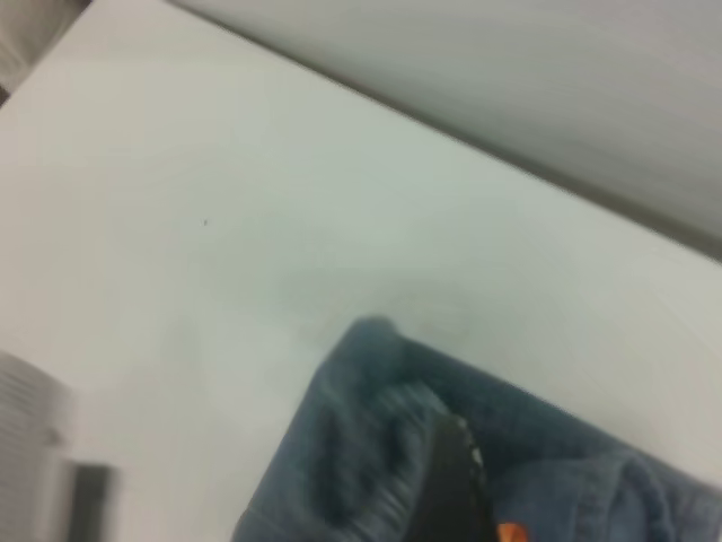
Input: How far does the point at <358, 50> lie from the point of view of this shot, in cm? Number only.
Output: 61.9
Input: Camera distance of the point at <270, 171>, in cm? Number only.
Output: 62.6
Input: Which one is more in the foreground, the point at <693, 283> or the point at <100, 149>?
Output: point at <693, 283>
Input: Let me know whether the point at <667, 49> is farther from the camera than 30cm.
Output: yep
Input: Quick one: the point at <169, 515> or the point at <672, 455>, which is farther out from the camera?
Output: point at <169, 515>
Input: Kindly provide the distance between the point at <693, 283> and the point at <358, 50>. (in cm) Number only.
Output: 34.2
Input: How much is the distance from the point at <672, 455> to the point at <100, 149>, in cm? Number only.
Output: 59.4
